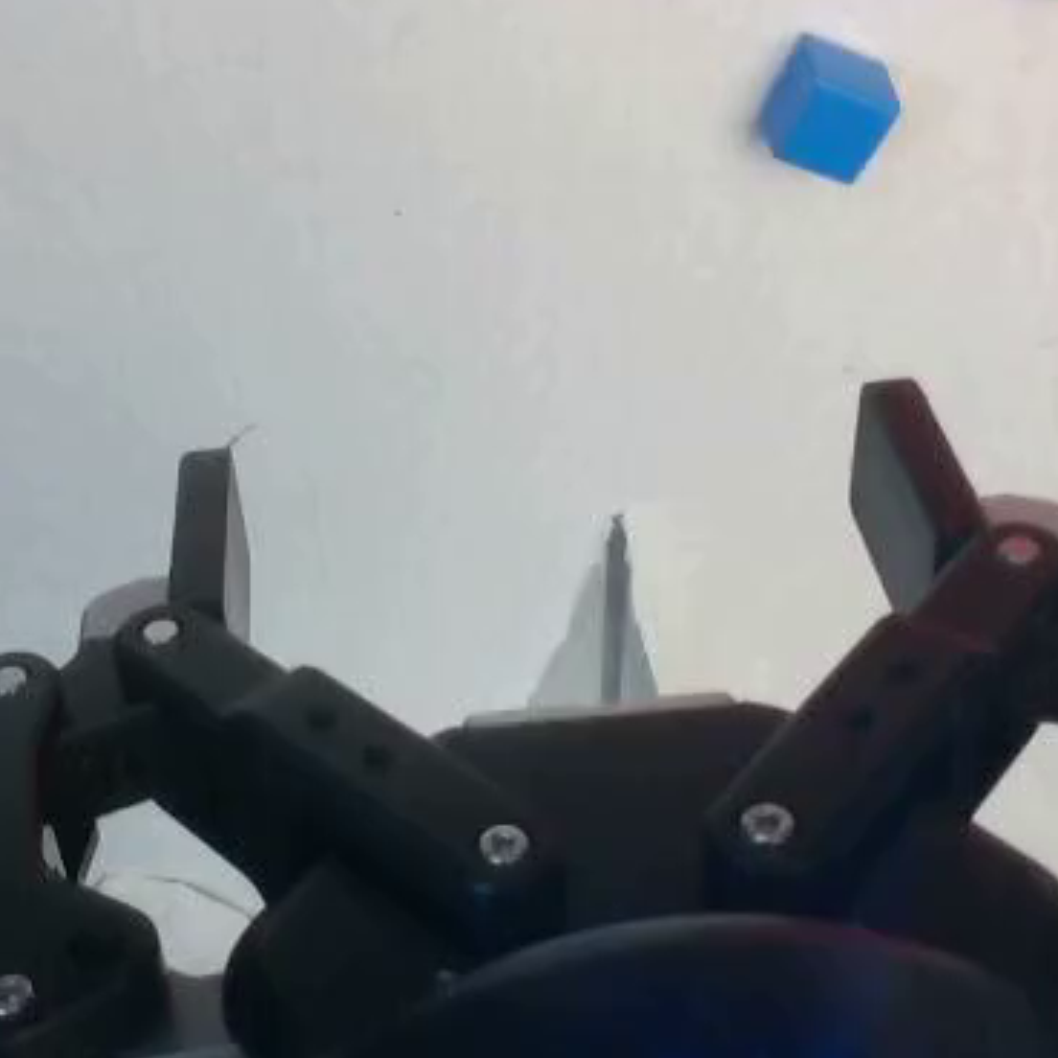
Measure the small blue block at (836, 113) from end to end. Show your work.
True size ≈ 3.6 cm
Edges: (778, 84), (883, 137)
Size in pixels = √((883 − 778)² + (137 − 84)²) = 118 px
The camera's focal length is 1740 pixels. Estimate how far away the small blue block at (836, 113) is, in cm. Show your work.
Depth = focal length × true size / size in pixels = 1740 × 3.6 / 118 = 53.1 cm
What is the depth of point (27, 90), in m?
0.568
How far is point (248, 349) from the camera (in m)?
0.636
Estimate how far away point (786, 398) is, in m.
0.644
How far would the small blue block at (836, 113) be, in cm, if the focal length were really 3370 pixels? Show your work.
Depth = focal length × true size / size in pixels = 3370 × 3.6 / 118 = 102.8 cm
